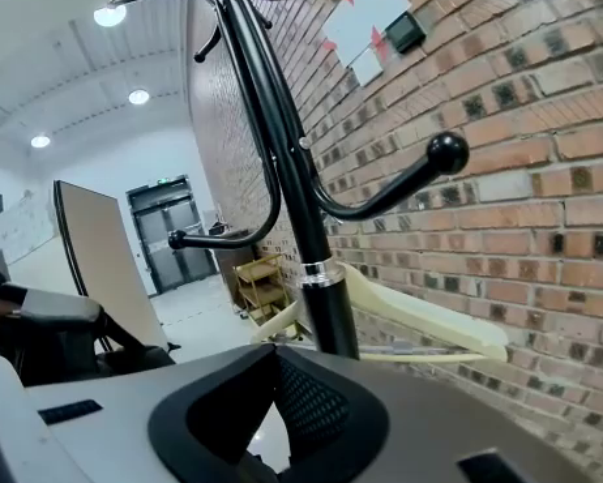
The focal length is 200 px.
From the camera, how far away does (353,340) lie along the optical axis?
7.95 inches

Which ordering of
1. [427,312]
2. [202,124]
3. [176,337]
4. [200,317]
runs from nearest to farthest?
[427,312]
[176,337]
[200,317]
[202,124]

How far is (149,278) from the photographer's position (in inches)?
163.72

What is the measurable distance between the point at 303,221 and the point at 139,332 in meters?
2.022

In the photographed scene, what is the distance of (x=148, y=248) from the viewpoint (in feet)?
13.758

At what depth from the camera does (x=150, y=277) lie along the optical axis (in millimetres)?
4178

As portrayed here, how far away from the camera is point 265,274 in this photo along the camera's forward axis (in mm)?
1482

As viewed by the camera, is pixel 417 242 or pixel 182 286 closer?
pixel 417 242

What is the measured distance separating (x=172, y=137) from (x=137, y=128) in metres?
1.058

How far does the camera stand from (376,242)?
683 millimetres

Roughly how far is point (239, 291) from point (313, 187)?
2014 millimetres

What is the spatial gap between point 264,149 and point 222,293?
11.674 feet

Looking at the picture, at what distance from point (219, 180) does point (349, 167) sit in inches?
111.99

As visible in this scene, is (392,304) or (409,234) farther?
(409,234)

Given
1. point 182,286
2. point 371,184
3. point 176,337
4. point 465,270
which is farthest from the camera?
point 182,286

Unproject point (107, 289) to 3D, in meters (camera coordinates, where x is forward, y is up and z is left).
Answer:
(1.134, -0.374, 1.555)

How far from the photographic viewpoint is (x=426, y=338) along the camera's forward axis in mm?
578

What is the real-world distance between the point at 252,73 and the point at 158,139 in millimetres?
6007

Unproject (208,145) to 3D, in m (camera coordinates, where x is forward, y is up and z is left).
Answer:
(3.128, 1.749, 1.641)

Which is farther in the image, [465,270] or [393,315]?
[465,270]

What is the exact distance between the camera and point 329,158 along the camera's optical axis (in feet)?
2.469

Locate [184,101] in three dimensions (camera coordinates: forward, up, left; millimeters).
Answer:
(4334, 4007, 3167)

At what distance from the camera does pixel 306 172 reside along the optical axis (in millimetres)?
166
